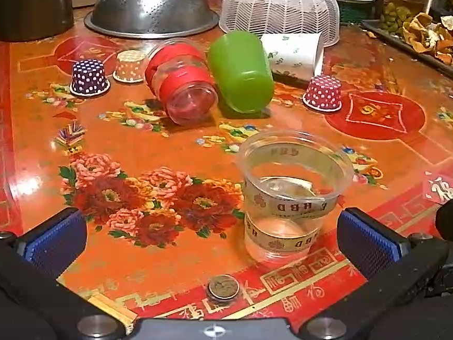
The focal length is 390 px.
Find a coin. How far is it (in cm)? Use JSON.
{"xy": [222, 288], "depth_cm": 24.3}
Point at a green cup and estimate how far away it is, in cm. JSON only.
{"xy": [241, 72], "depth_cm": 41.2}
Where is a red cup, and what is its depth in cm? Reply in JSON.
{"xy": [181, 82], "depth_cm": 38.3}
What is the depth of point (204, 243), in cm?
28.3
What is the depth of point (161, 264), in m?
0.263
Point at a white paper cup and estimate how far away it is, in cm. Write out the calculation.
Pixel: (293, 55)
Edge pixels: (292, 33), (292, 78)
Size in the image = 78 - 33 = 45 px
Real size ≈ 5.9 cm
Distance = focal length × real size / size in the image = 390 × 5.9 / 45 = 51.1 cm
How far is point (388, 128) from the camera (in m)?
0.441
